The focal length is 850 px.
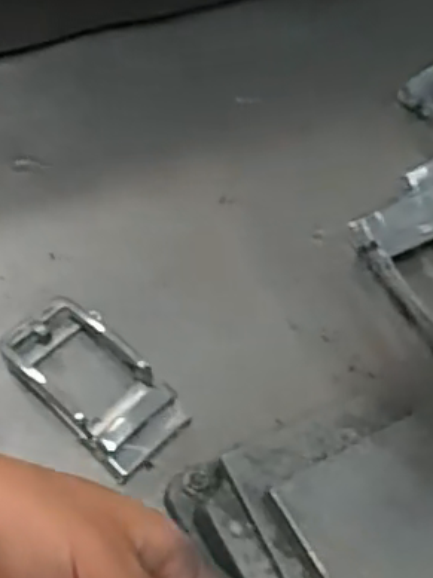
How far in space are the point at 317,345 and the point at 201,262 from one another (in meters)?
0.066

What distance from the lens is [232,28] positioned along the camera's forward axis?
0.475 meters

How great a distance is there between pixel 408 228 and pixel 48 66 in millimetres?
197

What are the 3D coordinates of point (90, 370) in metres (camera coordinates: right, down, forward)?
(-0.055, 0.036, 0.362)

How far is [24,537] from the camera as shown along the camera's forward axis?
25.4 centimetres

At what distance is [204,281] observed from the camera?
0.395 m

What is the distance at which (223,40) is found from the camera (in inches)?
18.41

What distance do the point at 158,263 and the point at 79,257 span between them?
0.120ft

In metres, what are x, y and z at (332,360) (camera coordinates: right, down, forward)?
(0.050, 0.032, 0.383)

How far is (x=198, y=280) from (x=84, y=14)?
6.10 inches

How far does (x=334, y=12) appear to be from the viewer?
501mm

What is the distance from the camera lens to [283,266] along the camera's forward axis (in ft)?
1.331

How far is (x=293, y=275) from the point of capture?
0.405 m

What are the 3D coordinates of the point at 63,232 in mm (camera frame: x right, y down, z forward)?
(-72, -26, 395)

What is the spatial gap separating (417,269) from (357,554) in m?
0.172

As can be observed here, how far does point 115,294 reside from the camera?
38.5 centimetres

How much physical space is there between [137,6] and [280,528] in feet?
0.924

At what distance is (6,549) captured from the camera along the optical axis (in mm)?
255
